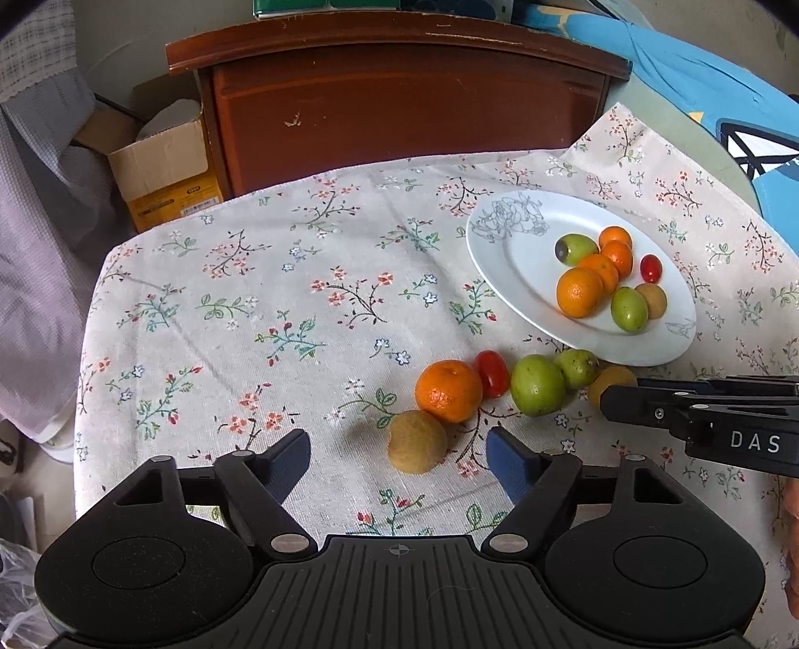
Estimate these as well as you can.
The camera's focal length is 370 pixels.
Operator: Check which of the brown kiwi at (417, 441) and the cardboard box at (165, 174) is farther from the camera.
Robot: The cardboard box is farther.
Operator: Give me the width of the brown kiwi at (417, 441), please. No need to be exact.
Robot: Just about 3 cm.
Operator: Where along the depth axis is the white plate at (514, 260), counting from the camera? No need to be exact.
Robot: About 27 cm from the camera.
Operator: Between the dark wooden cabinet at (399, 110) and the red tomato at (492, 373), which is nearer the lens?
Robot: The red tomato is closest.
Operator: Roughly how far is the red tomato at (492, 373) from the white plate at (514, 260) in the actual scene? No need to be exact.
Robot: 11 cm or so.
